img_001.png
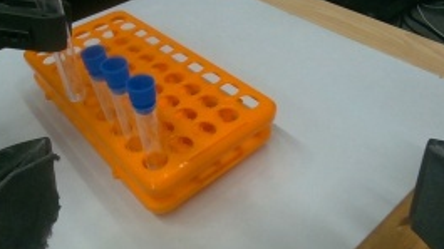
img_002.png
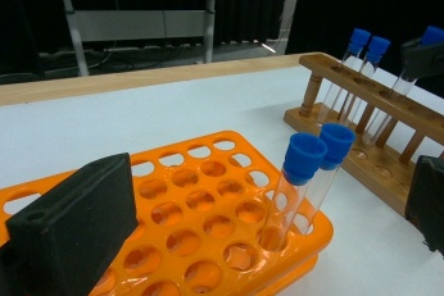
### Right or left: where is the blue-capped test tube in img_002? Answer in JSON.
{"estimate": "right"}

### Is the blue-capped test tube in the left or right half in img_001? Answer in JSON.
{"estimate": "left"}

